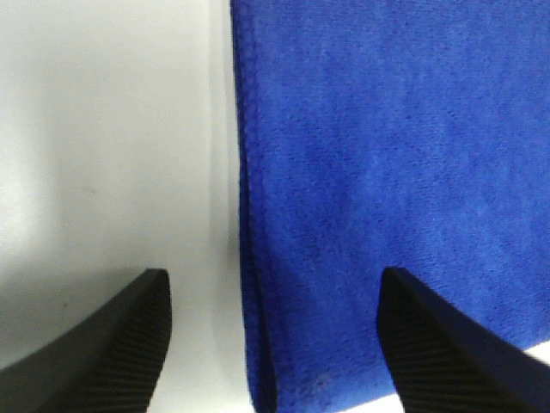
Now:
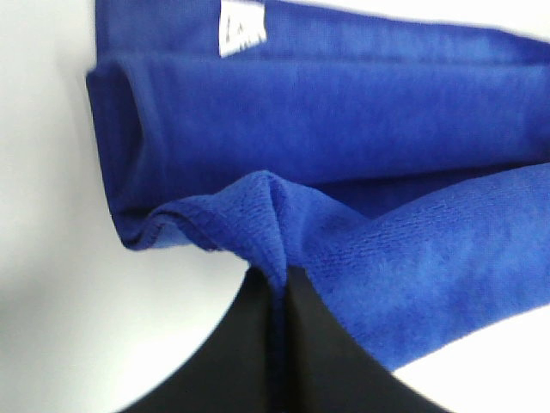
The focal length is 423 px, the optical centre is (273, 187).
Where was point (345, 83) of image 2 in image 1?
out of view
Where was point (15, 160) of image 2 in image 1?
[145, 177]
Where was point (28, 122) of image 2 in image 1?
[160, 122]
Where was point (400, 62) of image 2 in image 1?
out of view
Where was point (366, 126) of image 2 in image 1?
out of view
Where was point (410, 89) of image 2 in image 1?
out of view
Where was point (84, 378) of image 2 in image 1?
out of view
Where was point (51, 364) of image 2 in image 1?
out of view
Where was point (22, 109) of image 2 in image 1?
[152, 103]
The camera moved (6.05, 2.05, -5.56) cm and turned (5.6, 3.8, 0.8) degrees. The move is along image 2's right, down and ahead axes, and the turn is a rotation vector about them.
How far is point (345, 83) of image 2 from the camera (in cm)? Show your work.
Same point in image 1: out of view, so can't triangulate
Depth by eye ≈ 23.2 cm
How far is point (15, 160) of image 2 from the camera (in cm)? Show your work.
Same point in image 1: (145, 177)
Lens distortion: small
Corrected for the turn = (145, 177) rotated by (-5.6, -3.8, -0.8) degrees = (113, 221)
Parallax in x = 113 - 15 = 98 px
Pixels from centre = 113 - 273 = -160 px
Depth = (focal length · move right - pixels from centre · move ahead) / parallax = (423 · 6.05 - (-160) · (-5.56)) / 98 = (2559.15 - 889.6) / 98 = 1669.55 / 98 = 17.0 cm
